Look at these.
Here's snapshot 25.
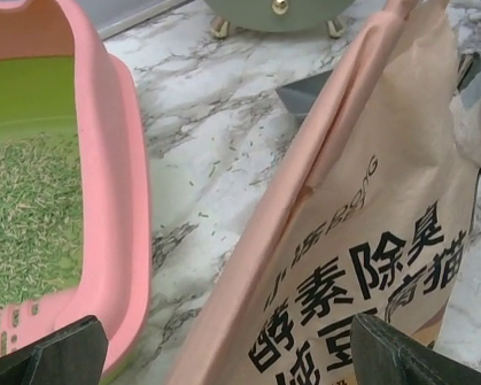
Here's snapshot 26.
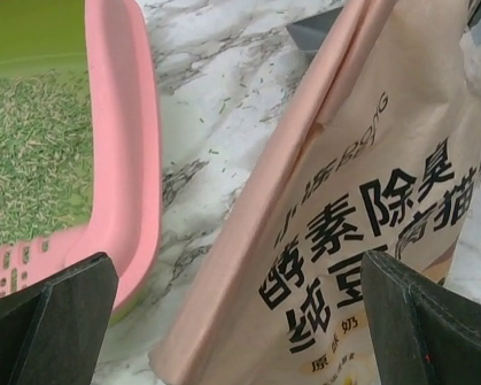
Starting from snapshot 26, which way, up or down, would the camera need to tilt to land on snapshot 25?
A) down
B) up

B

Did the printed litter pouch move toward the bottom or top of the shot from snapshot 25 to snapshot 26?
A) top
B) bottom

A

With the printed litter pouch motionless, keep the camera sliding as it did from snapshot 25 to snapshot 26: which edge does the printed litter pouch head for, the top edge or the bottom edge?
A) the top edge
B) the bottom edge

A

